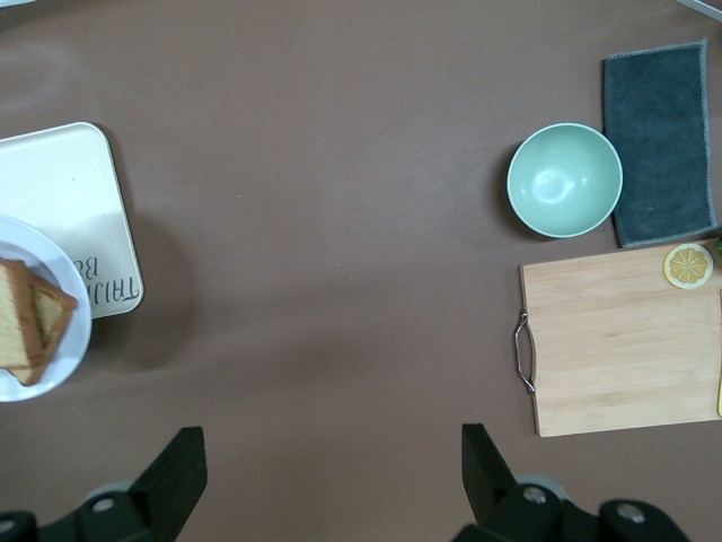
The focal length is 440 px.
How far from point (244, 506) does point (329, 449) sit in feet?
0.516

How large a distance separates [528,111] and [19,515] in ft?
1.981

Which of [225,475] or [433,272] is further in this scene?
[225,475]

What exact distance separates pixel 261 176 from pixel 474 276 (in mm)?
315

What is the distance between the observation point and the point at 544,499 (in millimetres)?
101

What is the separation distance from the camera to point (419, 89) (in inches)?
22.17

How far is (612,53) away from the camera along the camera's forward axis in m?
0.546

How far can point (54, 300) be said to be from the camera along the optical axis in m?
0.497

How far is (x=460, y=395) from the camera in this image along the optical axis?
0.599 metres

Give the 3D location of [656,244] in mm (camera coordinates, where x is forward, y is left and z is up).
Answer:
(562, -380, 37)

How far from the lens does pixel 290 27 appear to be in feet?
1.851

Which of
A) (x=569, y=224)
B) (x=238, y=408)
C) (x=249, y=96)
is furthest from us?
(x=238, y=408)

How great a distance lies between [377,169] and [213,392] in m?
0.386

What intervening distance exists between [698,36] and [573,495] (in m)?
0.618

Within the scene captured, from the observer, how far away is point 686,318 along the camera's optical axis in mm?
560

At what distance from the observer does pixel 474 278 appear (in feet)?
1.915

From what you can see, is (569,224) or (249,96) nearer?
(569,224)

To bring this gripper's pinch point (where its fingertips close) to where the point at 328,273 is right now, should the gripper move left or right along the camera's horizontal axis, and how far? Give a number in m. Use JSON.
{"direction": "left", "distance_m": 0.036}

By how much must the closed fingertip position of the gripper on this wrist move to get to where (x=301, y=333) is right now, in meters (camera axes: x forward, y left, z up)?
(0.441, 0.075, -0.025)

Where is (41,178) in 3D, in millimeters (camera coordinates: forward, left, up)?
(602, 449, 130)

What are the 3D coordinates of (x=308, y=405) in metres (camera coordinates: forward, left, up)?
(0.615, 0.078, -0.188)

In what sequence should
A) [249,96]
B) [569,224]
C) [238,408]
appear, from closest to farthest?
1. [569,224]
2. [249,96]
3. [238,408]

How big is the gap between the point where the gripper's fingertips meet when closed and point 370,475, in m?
0.510

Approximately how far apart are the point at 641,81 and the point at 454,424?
50.6cm

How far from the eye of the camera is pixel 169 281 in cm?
60.7

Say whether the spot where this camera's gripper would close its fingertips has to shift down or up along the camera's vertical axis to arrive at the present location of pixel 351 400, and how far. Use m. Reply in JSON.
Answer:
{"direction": "down", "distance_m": 0.118}
